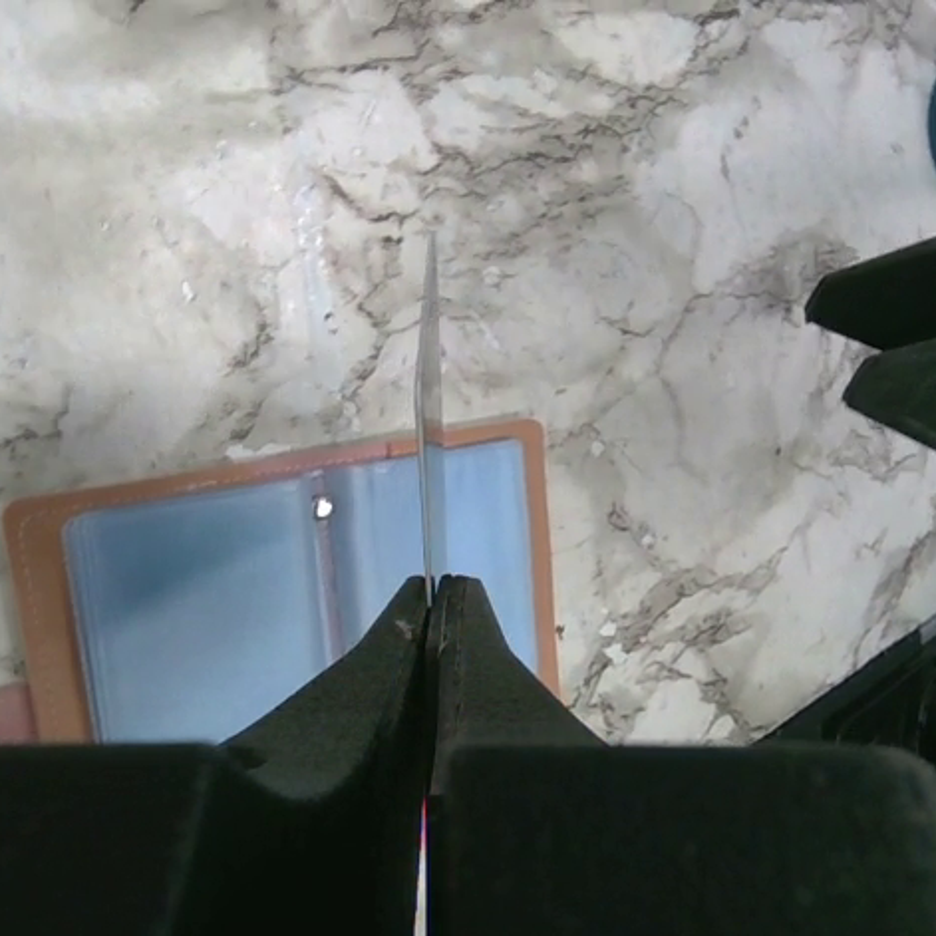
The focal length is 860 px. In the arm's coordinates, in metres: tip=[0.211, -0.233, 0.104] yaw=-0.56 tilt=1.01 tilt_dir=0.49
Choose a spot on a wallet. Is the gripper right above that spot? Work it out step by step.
Wallet: pixel (205, 577)
Where the gripper would land: (231, 548)
Gap right in the picture: about -0.007 m
Gap up in the picture: about -0.006 m
Picture right, in the arm's axes = (cos(yaw), sin(yaw)) = (cos(-0.56), sin(-0.56)) = (0.847, -0.531)
Picture up, in the arm's axes = (-sin(yaw), cos(yaw)) = (0.531, 0.847)
Move = gap right * picture right + gap up * picture up = -0.007 * (0.847, -0.531) + (-0.006) * (0.531, 0.847) = (-0.009, -0.001) m
Target = tip + move = (0.211, -0.233) + (-0.009, -0.001) = (0.202, -0.234) m
Distance to move = sqrt((-0.009)^2 + (-0.001)^2) = 0.009 m
Lined up (within 0.02 m)? 0.009 < 0.02, so yes
